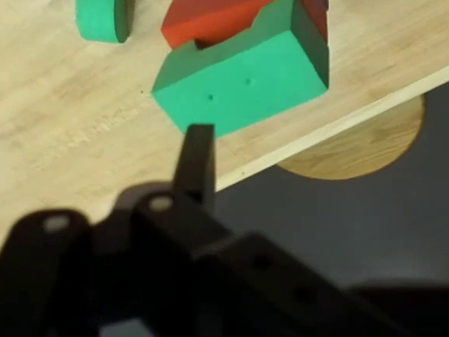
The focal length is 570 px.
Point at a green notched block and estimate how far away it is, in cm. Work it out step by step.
Position in the image: (231, 83)
Endpoints: (166, 112), (320, 36)
Apparent size = √((320 − 166)² + (112 − 36)²) = 172 px
True size ≈ 8.1 cm
Distance = focal length × true size ÷ apparent size = 570 × 8.1 ÷ 172 = 26.8 cm
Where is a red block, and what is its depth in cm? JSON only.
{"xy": [210, 12], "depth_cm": 28.1}
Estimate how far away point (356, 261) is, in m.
2.456
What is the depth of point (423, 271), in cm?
248.7
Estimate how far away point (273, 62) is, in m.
0.249
